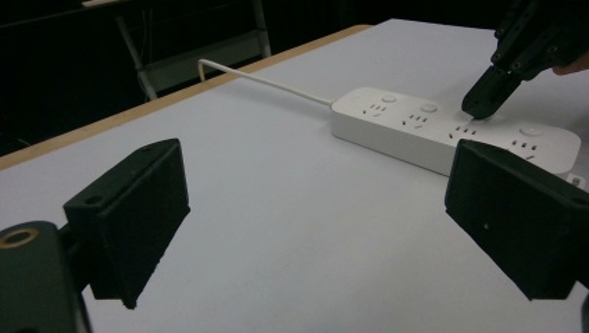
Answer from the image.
Compute the depth of the strip at (x=417, y=128) in camera coordinates. No need to be exact. Answer: approximately 27 cm
If I'm looking through this camera, how far away is the spot at (x=495, y=99)? No need to be exact. Answer: approximately 24 cm
Looking at this photo, is the spot at (x=39, y=200) farther from the camera than the spot at (x=238, y=214)? True or false? Answer: true
camera to the spot at (x=131, y=99) distance pls
No need to be exact. Answer: approximately 171 cm
Which has the lower depth value, the spot at (x=267, y=321) or the spot at (x=153, y=95)? Answer: the spot at (x=267, y=321)
Please tell me the depth of the spot at (x=354, y=36) as seen from the camera. No need to be exact. Answer: approximately 63 cm
